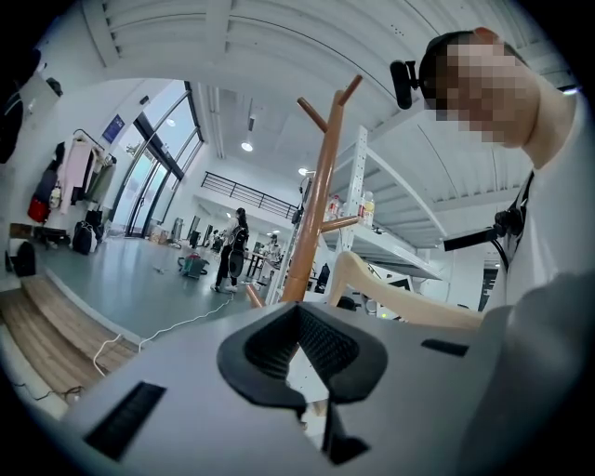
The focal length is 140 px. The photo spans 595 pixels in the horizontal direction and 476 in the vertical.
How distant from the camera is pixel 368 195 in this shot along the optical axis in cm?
60.1

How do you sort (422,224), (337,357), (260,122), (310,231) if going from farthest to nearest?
(260,122)
(422,224)
(310,231)
(337,357)

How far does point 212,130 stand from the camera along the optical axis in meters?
4.219

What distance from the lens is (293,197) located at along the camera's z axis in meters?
6.658

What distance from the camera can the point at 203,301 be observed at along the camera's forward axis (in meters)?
1.796

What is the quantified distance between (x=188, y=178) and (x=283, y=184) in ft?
13.972

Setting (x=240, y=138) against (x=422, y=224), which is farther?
(x=240, y=138)

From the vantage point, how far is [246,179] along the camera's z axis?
6193 mm

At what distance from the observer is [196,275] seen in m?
2.486

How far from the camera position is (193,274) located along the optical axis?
2.428m

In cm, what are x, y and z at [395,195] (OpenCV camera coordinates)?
(71.1, -30.3, 88.5)

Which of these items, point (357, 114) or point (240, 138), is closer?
point (357, 114)

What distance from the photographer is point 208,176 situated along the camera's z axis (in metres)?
5.571

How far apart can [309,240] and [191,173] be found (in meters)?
6.908

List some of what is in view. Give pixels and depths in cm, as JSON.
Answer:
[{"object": "pole", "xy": [311, 223], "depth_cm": 21.2}]

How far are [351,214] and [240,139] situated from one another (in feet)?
20.272

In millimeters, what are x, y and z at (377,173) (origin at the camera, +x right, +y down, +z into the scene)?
(478, -383, 734)

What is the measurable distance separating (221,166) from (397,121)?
6.988 m
